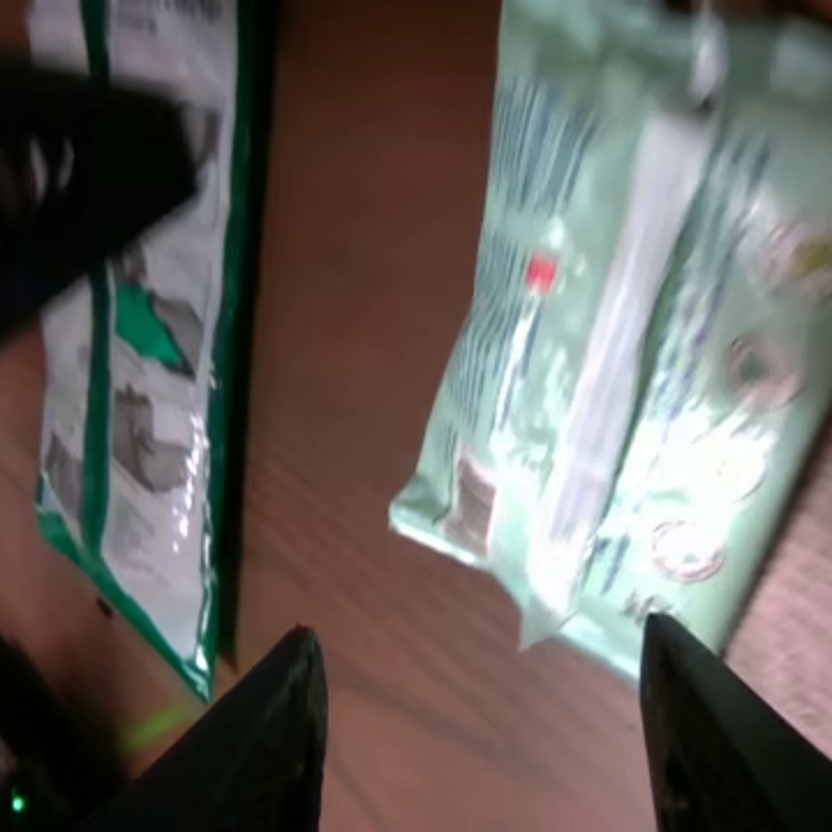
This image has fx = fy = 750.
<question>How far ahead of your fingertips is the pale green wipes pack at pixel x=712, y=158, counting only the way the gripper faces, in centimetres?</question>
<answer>5.1 centimetres</answer>
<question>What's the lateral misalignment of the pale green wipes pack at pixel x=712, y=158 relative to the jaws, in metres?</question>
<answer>Right by 0.038 metres</answer>
